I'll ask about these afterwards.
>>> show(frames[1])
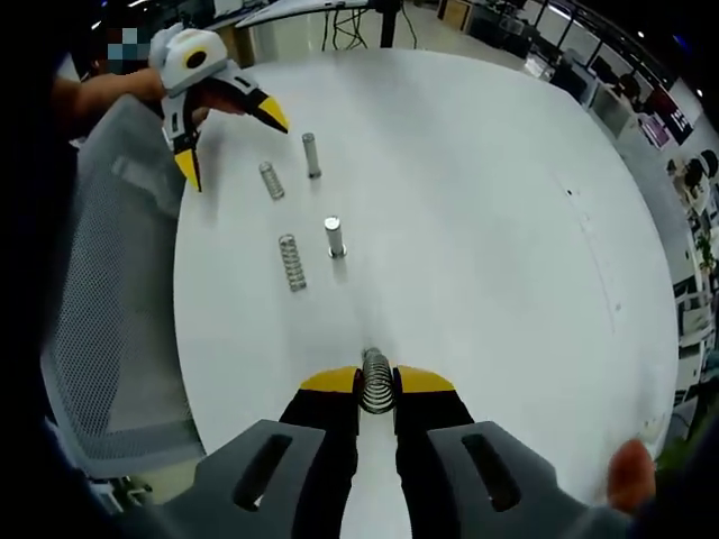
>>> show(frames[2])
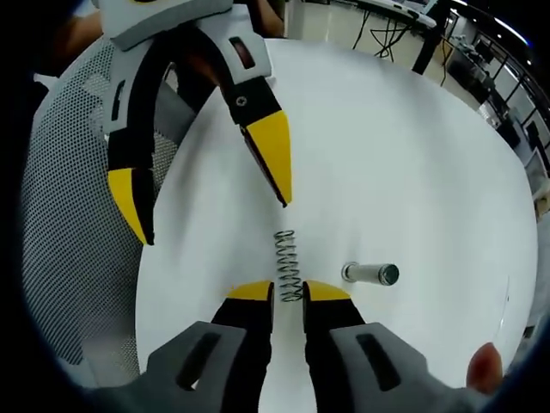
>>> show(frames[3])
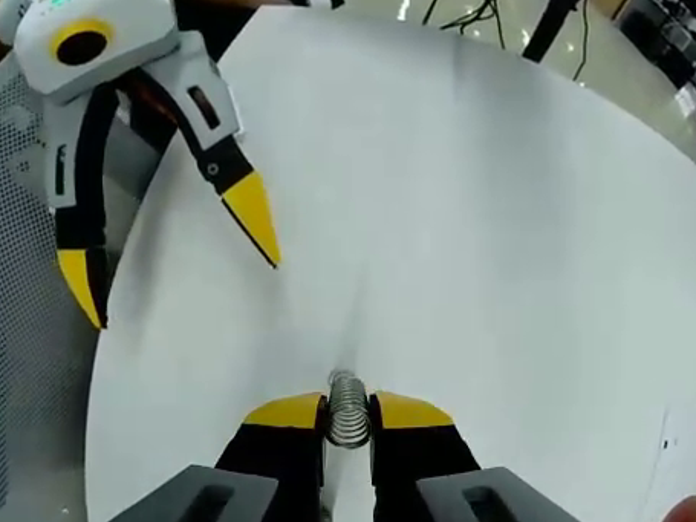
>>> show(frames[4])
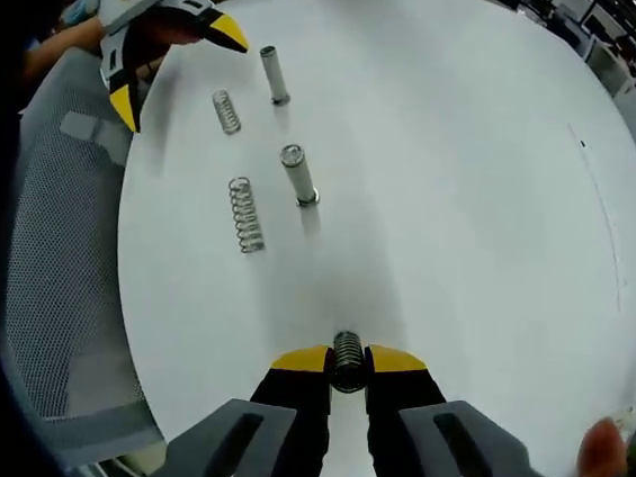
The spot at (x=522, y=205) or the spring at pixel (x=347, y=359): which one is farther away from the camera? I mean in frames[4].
the spot at (x=522, y=205)
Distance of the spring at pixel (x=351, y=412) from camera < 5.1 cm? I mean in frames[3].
No
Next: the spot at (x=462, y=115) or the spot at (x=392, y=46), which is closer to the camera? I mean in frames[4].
the spot at (x=462, y=115)
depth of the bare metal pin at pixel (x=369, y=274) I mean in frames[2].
About 8.6 cm.
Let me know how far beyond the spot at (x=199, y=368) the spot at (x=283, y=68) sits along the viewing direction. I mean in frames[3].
Approximately 9.3 cm.
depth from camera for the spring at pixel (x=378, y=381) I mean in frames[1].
Depth: 11.4 cm.
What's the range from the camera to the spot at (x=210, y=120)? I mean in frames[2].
Its depth is about 18.2 cm.
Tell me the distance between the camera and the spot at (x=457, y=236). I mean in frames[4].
Somewhere near 14.5 cm.
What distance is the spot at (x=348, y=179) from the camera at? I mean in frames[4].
It's roughly 16.0 cm from the lens.
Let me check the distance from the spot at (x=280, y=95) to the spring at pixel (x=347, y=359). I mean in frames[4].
Estimated: 19.6 cm.
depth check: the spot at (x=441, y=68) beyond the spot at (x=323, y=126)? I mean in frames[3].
Yes
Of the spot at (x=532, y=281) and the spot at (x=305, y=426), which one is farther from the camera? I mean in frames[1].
I'd go with the spot at (x=532, y=281).
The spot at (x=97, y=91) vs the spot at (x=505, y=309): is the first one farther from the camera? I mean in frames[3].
No
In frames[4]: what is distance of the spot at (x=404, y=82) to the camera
It's about 18.0 cm away.
